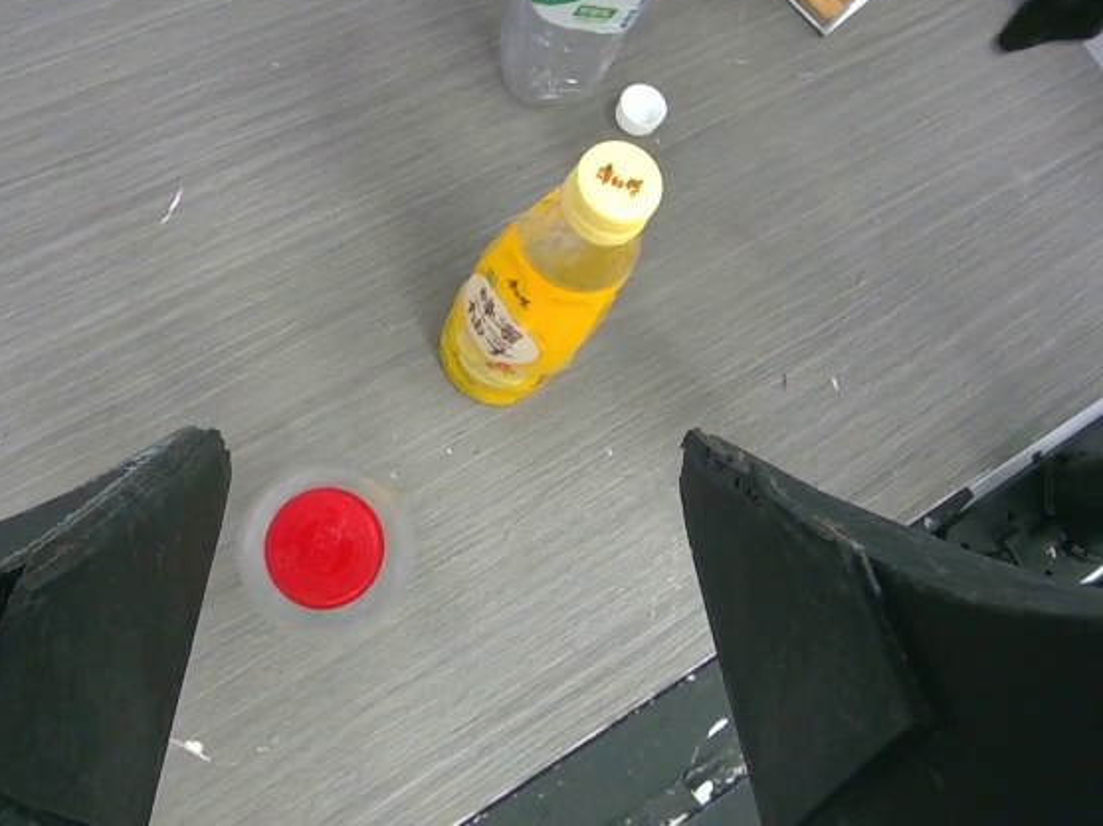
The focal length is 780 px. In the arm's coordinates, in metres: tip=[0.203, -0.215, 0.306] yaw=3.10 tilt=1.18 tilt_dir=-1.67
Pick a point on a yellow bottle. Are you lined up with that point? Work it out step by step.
Yellow bottle: at (541, 290)
Spot straight below the gripper: (380, 535)
Error right in the picture ≈ 0.052 m
Error up in the picture ≈ 0.084 m
Picture right, in the arm's axes = (cos(yaw), sin(yaw)) = (cos(3.10), sin(3.10)) = (-0.999, 0.042)
Picture up, in the arm's axes = (-sin(yaw), cos(yaw)) = (-0.042, -0.999)
Move = error right * picture right + error up * picture up = 0.052 * (-0.999, 0.042) + 0.084 * (-0.042, -0.999) = (-0.055, -0.082) m
Goal = tip + move = (0.203, -0.215) + (-0.055, -0.082) = (0.148, -0.297) m
Distance to move = sqrt((-0.055)^2 + (-0.082)^2) = 0.099 m
Lined up (within 0.02 m)? 0.099 >= 0.02, so no
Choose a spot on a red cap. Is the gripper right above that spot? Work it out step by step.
Red cap: at (325, 537)
Spot straight below the gripper: (380, 535)
Error right in the picture ≈ -0.026 m
Error up in the picture ≈ -0.002 m
Picture right, in the arm's axes = (cos(yaw), sin(yaw)) = (cos(3.10), sin(3.10)) = (-0.999, 0.042)
Picture up, in the arm's axes = (-sin(yaw), cos(yaw)) = (-0.042, -0.999)
Move = error right * picture right + error up * picture up = -0.026 * (-0.999, 0.042) + (-0.002) * (-0.042, -0.999) = (0.026, 0.001) m
Goal = tip + move = (0.203, -0.215) + (0.026, 0.001) = (0.229, -0.214) m
Distance to move = sqrt(0.026^2 + 0.001^2) = 0.026 m
Lined up (within 0.02 m)? 0.026 >= 0.02, so no
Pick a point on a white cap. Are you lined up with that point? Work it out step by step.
White cap: at (642, 107)
Spot straight below the gripper: (380, 535)
Error right in the picture ≈ 0.162 m
Error up in the picture ≈ 0.275 m
Picture right, in the arm's axes = (cos(yaw), sin(yaw)) = (cos(3.10), sin(3.10)) = (-0.999, 0.042)
Picture up, in the arm's axes = (-sin(yaw), cos(yaw)) = (-0.042, -0.999)
Move = error right * picture right + error up * picture up = 0.162 * (-0.999, 0.042) + 0.275 * (-0.042, -0.999) = (-0.173, -0.268) m
Goal = tip + move = (0.203, -0.215) + (-0.173, -0.268) = (0.030, -0.483) m
Distance to move = sqrt((-0.173)^2 + (-0.268)^2) = 0.319 m
Lined up (within 0.02 m)? 0.319 >= 0.02, so no
